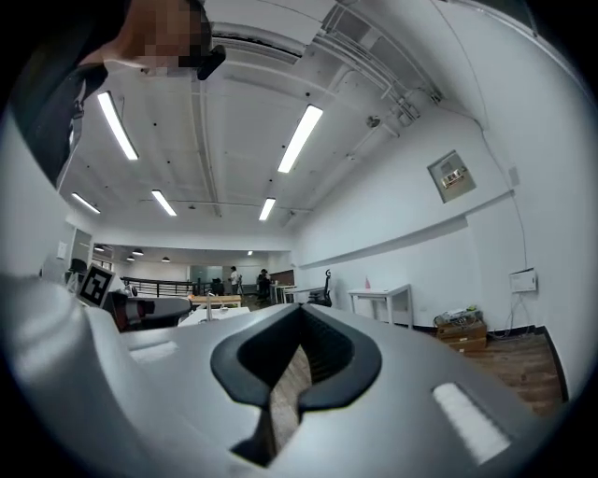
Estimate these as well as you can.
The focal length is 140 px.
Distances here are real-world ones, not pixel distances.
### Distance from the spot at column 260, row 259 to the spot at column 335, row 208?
169.0 inches

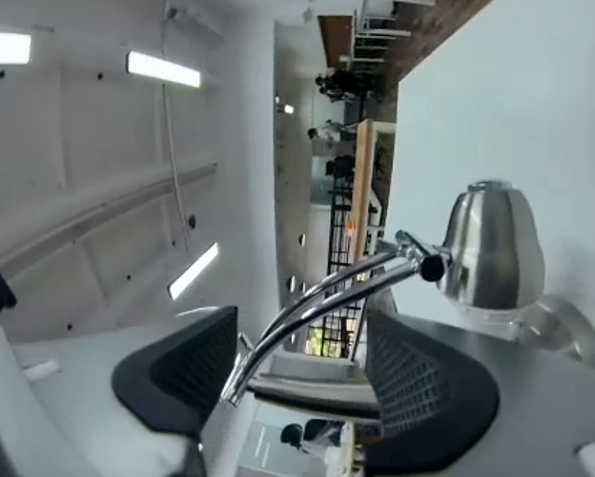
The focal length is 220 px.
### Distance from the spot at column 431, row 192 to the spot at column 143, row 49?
129.1 inches

